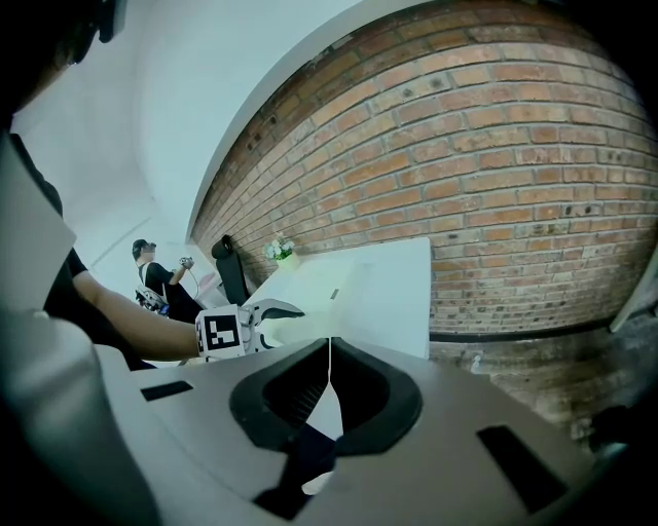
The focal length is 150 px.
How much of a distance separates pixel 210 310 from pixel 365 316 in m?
0.329

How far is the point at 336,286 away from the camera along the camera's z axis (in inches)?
20.92

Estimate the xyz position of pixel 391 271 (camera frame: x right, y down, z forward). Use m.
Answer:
(0.190, 0.024, 0.461)

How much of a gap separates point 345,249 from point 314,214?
219 mm

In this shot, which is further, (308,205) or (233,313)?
(308,205)

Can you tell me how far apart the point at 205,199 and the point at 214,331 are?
1410 mm

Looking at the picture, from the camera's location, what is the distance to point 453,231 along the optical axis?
1.474 feet

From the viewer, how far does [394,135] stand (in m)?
0.361

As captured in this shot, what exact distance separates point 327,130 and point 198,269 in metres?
2.776

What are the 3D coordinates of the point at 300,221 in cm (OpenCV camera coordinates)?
(-14.2, -21.2, 75.2)

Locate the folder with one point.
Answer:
(307, 284)

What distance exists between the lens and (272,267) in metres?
1.194

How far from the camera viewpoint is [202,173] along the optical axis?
638mm

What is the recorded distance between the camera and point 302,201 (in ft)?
2.198

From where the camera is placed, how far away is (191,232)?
5.727 feet

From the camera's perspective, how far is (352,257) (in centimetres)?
64.6

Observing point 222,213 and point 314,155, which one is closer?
point 314,155
